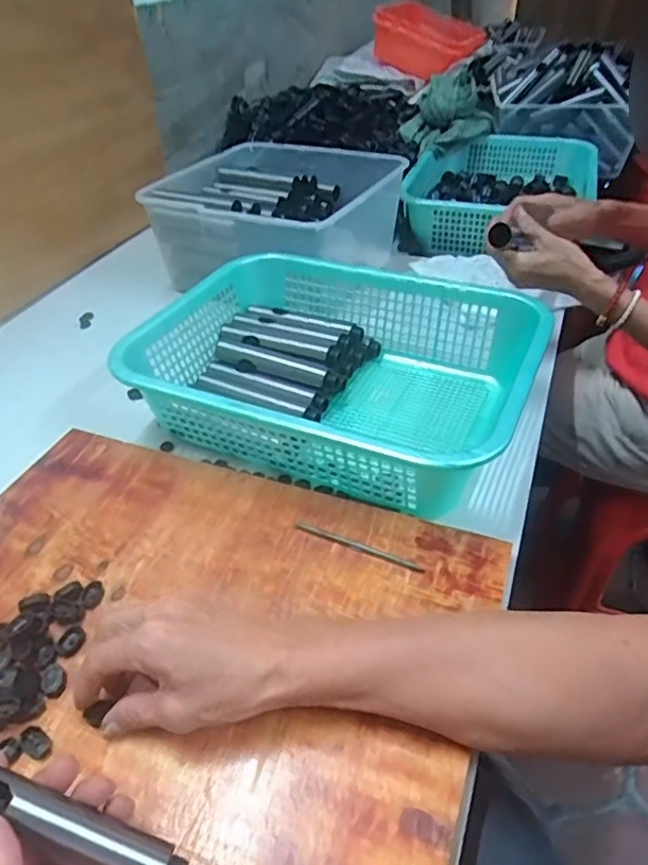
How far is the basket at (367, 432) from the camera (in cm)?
61.9
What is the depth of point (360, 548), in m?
0.489
